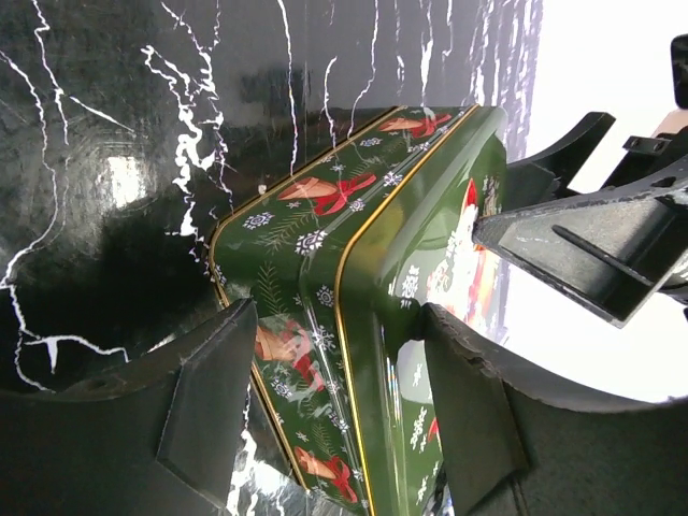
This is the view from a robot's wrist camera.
Operator: Looking at this photo, what's the depth of pixel [335, 146] (cm)?
Robot: The depth is 20.4 cm.
Operator: What distance is there between pixel [456, 183] and pixel [436, 331] (cm)?
Robot: It's about 6.2 cm.
Operator: Which lies at the greater depth: pixel [620, 28] or pixel [305, 27]?
Robot: Pixel [620, 28] is the more distant one.
Operator: Let me know the depth of pixel [456, 183]. I need it in cm.
Robot: It's about 16.0 cm away.
Operator: Please tell me the depth of pixel [436, 331] as seen from the camera. I need it in cm.
Robot: Roughly 12.9 cm.
Operator: distance from camera to pixel [4, 232] (cm)?
Robot: Depth: 9.7 cm.
Operator: I need to know: is pixel [556, 310] over 100 cm from the camera?
Robot: No.
